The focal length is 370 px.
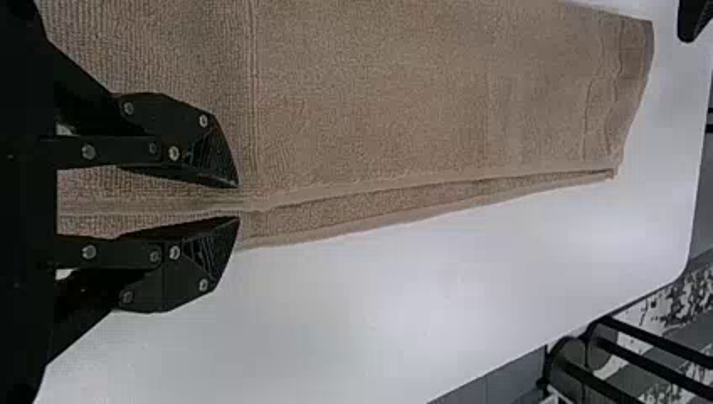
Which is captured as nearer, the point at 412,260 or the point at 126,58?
the point at 126,58

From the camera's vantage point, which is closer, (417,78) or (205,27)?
(205,27)

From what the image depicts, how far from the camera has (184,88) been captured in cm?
20.5

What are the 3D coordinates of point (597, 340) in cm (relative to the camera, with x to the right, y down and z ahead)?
(125.4, 74.6, 192.4)

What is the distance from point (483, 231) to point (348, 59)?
20.1 centimetres

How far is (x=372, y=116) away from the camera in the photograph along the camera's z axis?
0.263m

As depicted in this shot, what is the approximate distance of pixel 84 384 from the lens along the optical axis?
0.694ft

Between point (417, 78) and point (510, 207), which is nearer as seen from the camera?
point (417, 78)

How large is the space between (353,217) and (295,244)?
46mm

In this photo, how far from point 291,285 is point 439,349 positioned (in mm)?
163

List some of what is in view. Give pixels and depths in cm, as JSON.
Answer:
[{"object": "towel", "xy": [438, 110], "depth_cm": 28.9}]

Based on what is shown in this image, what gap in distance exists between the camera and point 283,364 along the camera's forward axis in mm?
269

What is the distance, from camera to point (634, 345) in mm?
2257

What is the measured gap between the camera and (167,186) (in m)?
0.207

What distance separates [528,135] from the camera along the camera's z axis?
13.53 inches

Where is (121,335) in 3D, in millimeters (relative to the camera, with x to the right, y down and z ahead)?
(-144, 81, 218)

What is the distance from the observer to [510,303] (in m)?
0.377

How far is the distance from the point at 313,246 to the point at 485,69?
20.3cm
